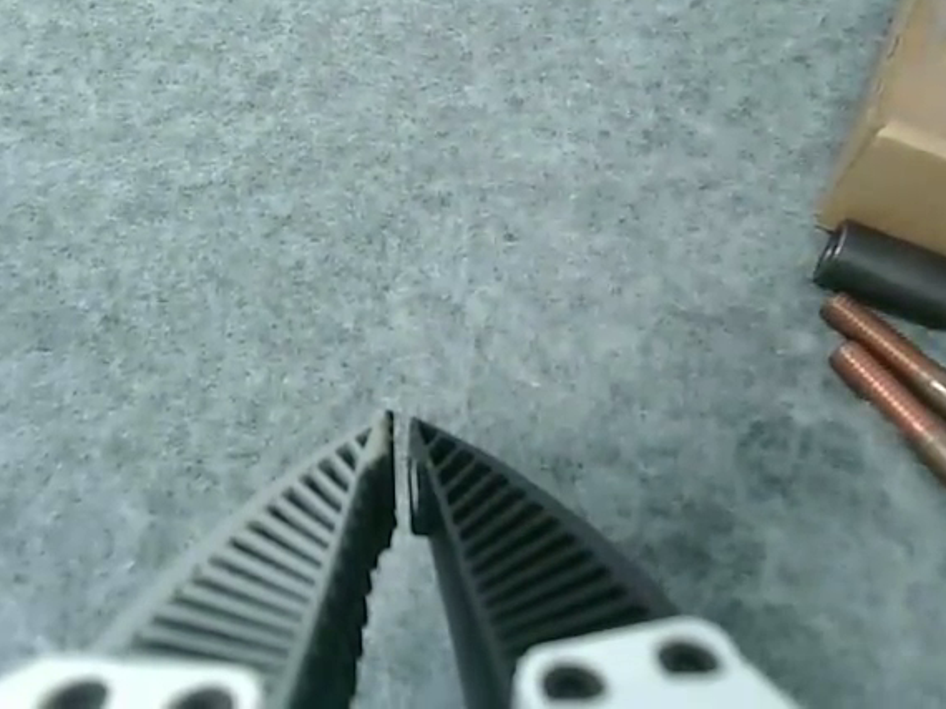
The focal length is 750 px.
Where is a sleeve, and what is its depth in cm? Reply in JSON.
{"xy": [898, 271], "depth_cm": 18.3}
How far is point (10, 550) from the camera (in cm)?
18.3
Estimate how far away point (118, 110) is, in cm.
25.6
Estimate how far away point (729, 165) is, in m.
0.221
